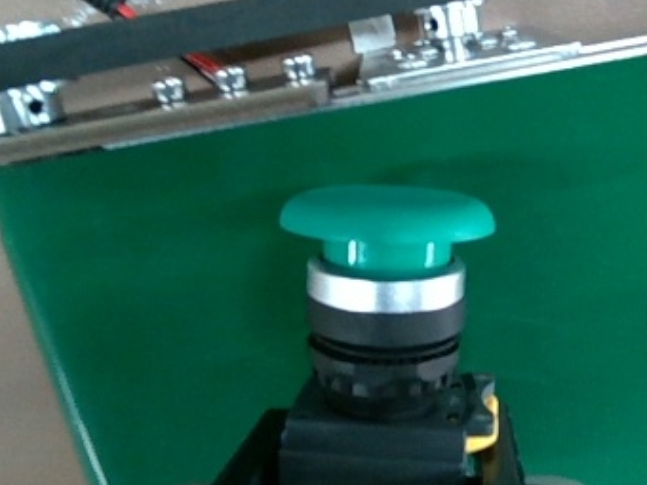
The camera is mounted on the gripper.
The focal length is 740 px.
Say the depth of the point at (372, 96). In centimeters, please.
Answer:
about 15.5 cm
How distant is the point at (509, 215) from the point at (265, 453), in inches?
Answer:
about 2.8 in
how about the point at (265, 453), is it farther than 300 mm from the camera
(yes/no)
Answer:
no
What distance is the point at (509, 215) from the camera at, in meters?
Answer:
about 0.162 m
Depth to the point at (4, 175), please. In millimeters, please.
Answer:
about 166 mm
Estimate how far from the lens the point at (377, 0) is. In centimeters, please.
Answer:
about 17.0 cm
